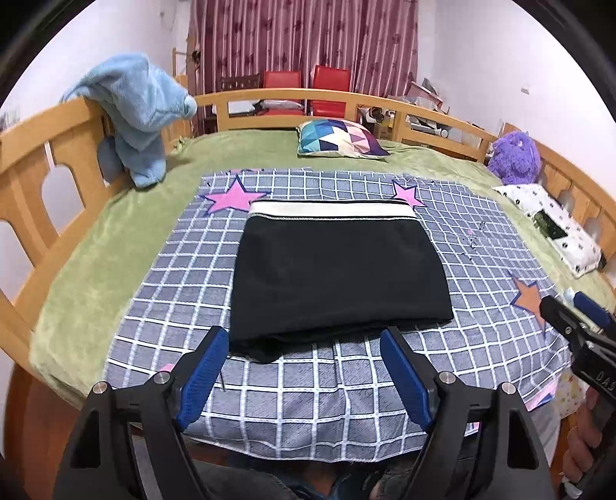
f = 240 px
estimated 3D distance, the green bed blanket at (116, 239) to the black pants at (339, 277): 520 millimetres
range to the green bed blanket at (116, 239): 436 millimetres
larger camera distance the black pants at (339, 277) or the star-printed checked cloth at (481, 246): the star-printed checked cloth
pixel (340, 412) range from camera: 232 millimetres
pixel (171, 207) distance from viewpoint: 540 millimetres
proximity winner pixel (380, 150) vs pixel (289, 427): pixel (289, 427)
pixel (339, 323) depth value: 276 millimetres
